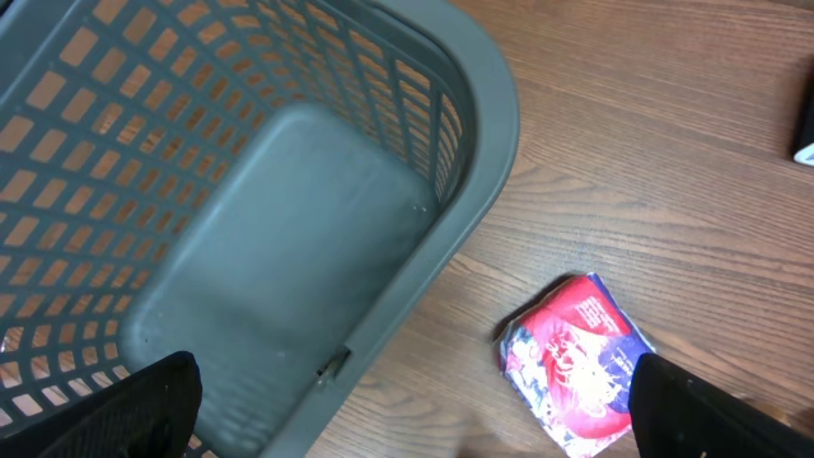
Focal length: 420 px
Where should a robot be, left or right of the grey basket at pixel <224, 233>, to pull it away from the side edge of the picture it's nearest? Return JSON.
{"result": "right"}
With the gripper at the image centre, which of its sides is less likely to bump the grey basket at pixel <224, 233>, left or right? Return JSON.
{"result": "right"}
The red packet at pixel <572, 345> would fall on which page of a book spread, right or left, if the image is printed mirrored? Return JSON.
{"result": "left"}
